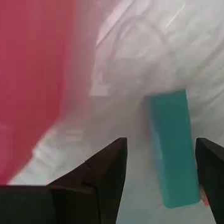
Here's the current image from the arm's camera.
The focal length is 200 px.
(1) Measure the gap from the fingertips to the teal block @ (x=173, y=146).
Solution: approximately 22 mm
